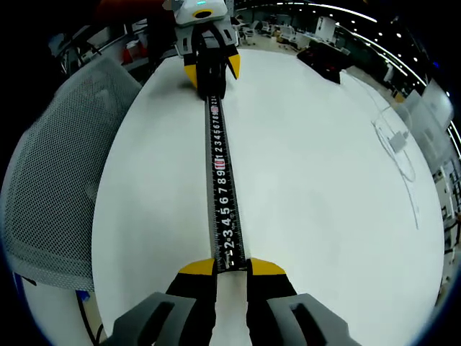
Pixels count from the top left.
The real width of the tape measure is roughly 1 in.
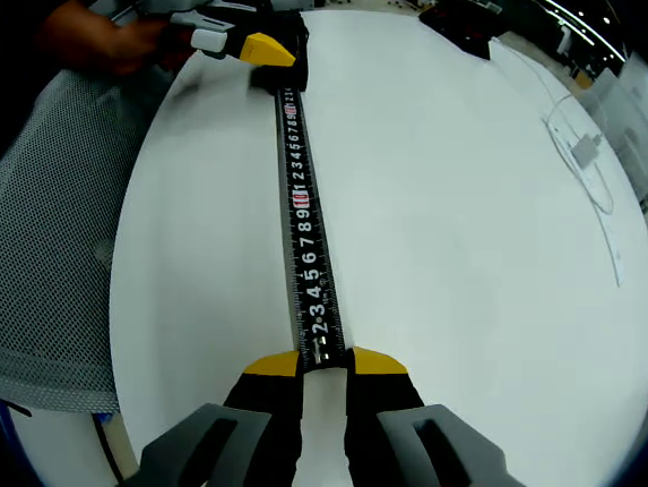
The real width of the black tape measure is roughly 1 in.
